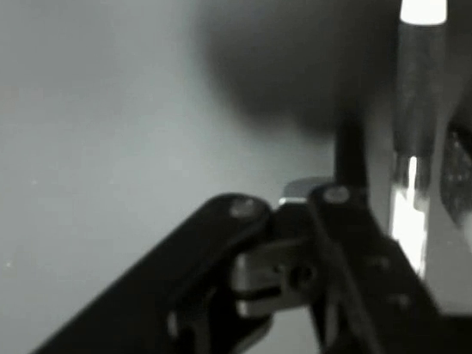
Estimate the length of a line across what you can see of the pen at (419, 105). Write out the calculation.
Actual size ~ 1.1 cm
Endpoints: (395, 104), (437, 107)
Apparent size = sqrt((437 - 395)**2 + (107 - 104)**2) = 42 px
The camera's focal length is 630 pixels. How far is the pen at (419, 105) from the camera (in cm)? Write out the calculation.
Distance = focal length * actual size / apparent size = 630 * 1.1 / 42 = 16.5 cm
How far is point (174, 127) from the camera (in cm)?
17.2
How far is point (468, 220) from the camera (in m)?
0.160
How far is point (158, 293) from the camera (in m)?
0.097
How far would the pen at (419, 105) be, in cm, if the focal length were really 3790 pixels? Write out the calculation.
Distance = focal length * actual size / apparent size = 3790 * 1.1 / 42 = 99.3 cm
